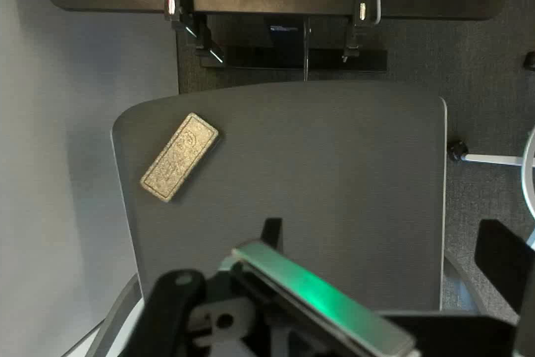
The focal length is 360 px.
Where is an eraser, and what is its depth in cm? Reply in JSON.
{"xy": [180, 157], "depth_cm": 50.9}
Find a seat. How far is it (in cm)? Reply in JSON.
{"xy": [336, 188], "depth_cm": 53.0}
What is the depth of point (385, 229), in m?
0.536
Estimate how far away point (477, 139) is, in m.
1.217
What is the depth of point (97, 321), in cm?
76.0
